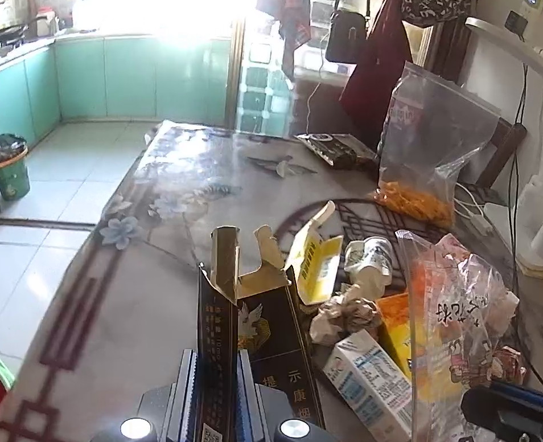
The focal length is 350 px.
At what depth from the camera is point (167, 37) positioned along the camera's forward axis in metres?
2.247

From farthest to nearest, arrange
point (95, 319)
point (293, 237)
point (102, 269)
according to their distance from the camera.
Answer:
point (293, 237) → point (102, 269) → point (95, 319)

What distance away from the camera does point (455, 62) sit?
1022 millimetres

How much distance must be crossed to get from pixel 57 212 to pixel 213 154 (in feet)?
4.440

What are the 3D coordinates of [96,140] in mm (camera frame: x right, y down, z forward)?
(-1242, -625, 2286)

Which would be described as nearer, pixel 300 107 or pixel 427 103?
pixel 427 103

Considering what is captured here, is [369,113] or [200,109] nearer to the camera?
[369,113]

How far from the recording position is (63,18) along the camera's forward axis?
2.361m

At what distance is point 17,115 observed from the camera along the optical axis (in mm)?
1850

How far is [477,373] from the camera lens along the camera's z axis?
128 millimetres

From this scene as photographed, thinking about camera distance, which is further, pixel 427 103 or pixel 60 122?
pixel 60 122

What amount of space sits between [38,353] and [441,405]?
13.69 inches

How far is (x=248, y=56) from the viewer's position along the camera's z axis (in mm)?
1124

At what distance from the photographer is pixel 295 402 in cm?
11.7

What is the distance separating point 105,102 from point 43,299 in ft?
6.271

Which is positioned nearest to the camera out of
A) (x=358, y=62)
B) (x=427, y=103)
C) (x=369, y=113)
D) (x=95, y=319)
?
(x=95, y=319)

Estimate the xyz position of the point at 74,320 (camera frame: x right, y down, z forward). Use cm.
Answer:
(-20.6, 10.2, 31.6)

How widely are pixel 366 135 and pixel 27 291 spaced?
1450mm

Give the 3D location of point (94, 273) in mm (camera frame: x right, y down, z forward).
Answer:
(-209, 58, 374)

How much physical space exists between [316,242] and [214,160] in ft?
0.961

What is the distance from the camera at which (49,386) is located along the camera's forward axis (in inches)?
9.84

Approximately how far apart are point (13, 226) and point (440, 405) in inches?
75.23

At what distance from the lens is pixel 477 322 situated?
135mm
